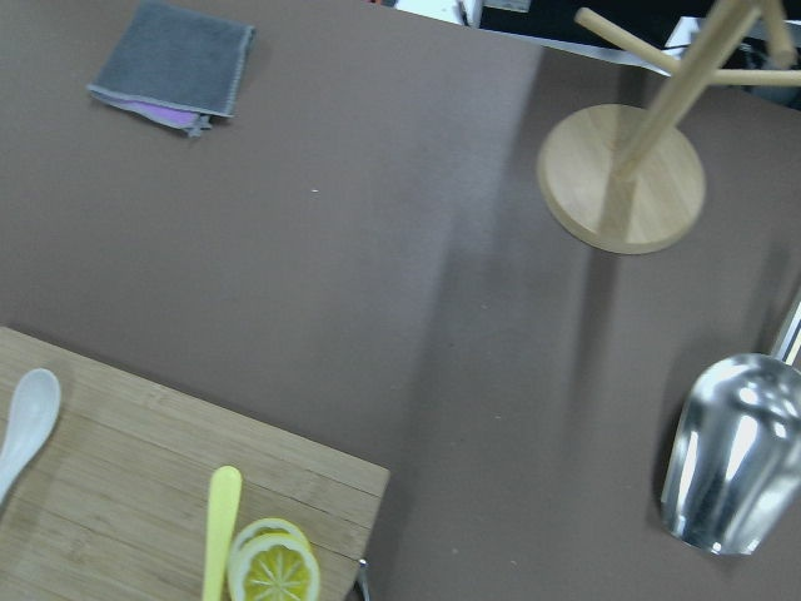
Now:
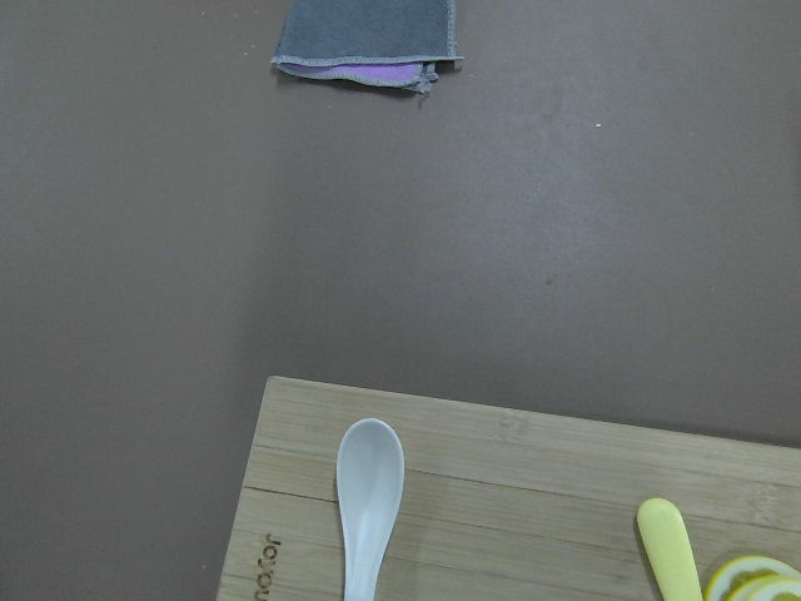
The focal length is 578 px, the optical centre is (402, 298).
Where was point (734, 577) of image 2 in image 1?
[258, 529]
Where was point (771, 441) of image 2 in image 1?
[342, 446]
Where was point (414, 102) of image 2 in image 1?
[187, 142]
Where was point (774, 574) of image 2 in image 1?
[286, 532]
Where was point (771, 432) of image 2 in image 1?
[344, 439]
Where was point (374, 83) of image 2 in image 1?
[158, 121]
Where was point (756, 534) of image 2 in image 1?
[291, 504]
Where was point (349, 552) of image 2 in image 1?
[0, 459]
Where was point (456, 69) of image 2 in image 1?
[228, 123]
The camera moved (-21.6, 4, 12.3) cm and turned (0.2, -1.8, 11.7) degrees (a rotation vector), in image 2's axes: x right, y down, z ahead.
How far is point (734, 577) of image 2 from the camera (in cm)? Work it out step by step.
In image 1: (258, 529)
Lens distortion: small
With the camera's turn undone = (258, 529) rotated by (-0.2, 1.8, -11.7) degrees = (326, 552)
Disparity in x = 326 - 734 = -408 px
Pixels from centre = 326 - 402 = -76 px
Depth = (focal length * move right - pixels from centre * move ahead) / disparity = (578 * (-21.6) - (-76) * 12.3) / (-408) = (-12484.8 - (-934.8)) / (-408) = -11550 / (-408) = 28.3 cm
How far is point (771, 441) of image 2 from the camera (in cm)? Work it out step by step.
In image 1: (342, 446)
Lens distortion: small
With the camera's turn undone = (342, 446) rotated by (-0.2, 1.8, -11.7) degrees = (392, 455)
Disparity in x = 392 - 771 = -379 px
Pixels from centre = 392 - 402 = -10 px
Depth = (focal length * move right - pixels from centre * move ahead) / disparity = (578 * (-21.6) - (-10) * 12.3) / (-379) = (-12484.8 - (-123)) / (-379) = -12361.8 / (-379) = 32.6 cm
